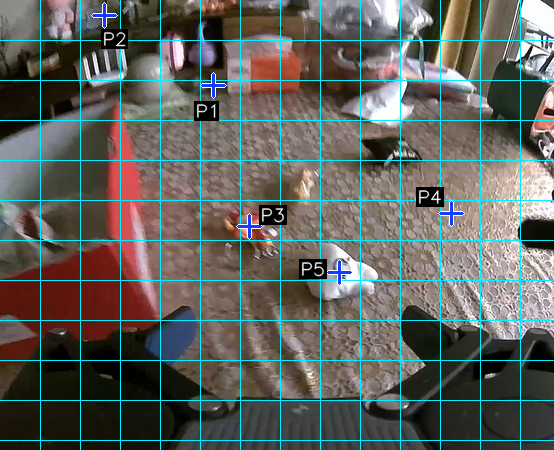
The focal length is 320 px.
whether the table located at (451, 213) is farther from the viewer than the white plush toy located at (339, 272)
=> Yes
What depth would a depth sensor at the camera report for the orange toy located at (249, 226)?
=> Approximately 11.8 inches
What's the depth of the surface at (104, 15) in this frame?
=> Approximately 55.0 inches
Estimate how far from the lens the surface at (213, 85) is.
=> Approximately 22.3 inches
